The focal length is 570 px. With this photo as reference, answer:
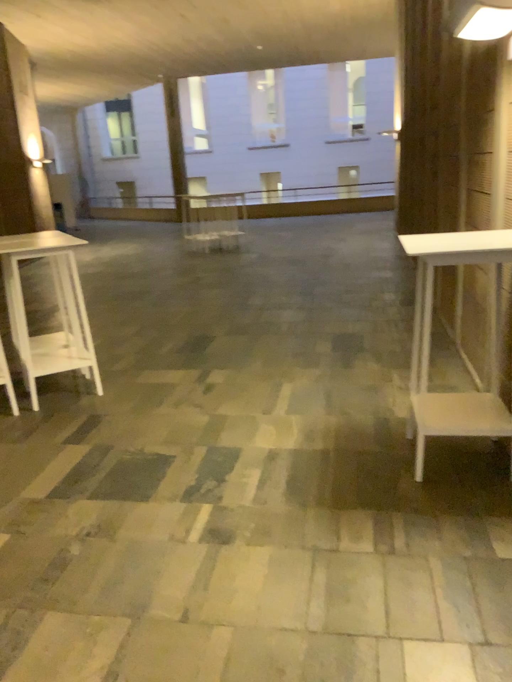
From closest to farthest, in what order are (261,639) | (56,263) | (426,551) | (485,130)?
1. (261,639)
2. (426,551)
3. (485,130)
4. (56,263)

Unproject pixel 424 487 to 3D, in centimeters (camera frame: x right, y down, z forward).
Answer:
(84, 77, 284)

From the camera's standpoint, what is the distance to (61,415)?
4.01m

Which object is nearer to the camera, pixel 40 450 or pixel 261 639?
pixel 261 639

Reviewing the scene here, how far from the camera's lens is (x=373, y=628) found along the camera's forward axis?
2004mm

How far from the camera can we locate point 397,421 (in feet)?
11.8

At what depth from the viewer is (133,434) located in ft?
12.0

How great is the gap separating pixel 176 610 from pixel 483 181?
2.81 metres

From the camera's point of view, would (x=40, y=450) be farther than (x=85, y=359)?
No

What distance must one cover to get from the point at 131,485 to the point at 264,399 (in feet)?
4.25

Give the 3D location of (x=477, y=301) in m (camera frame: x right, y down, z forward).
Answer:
(1.41, -0.21, 3.62)

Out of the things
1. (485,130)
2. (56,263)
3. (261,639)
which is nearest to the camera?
(261,639)

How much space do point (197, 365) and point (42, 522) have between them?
7.41ft

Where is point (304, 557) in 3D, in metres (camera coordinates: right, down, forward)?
(0.21, 0.94, 2.39)

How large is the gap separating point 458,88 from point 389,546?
358 cm

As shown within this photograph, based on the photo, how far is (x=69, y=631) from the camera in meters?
2.08

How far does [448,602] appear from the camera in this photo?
210 centimetres

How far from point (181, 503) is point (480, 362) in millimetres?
2054

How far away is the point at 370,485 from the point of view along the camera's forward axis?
2.89m

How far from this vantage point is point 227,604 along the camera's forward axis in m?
2.16

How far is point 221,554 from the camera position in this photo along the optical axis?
2.44 metres

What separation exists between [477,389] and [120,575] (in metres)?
2.49
